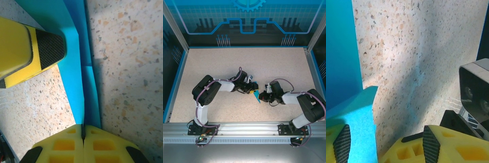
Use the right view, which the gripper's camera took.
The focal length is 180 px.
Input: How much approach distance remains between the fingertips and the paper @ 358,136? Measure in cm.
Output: About 0.5 cm
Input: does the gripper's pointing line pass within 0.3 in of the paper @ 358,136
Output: No
